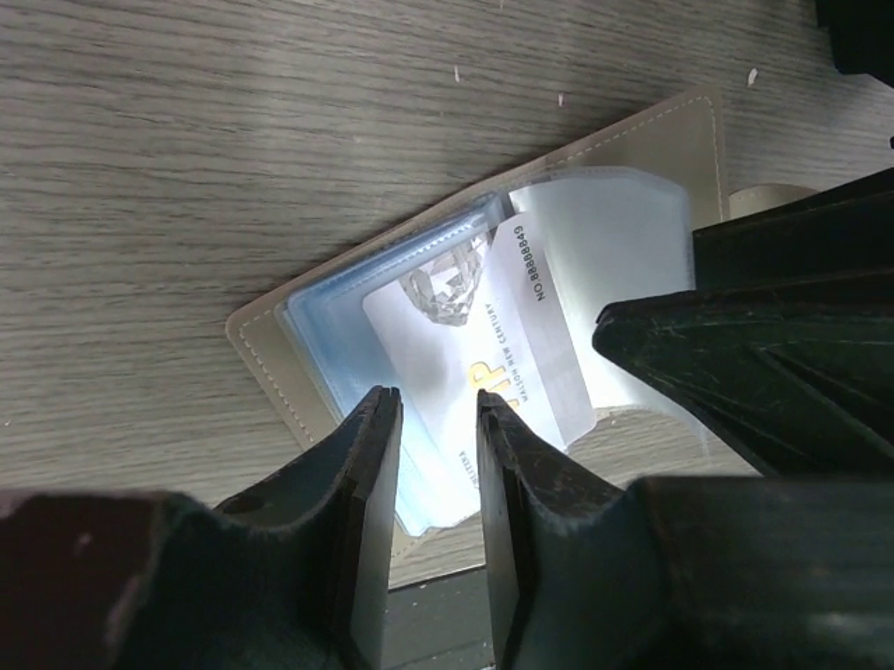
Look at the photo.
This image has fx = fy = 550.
Q1. how much do we shift the wrist sideways to center the fingers on the white card at (474,335)
(in metres) Number only. Count right as positive.
A1. 0.011

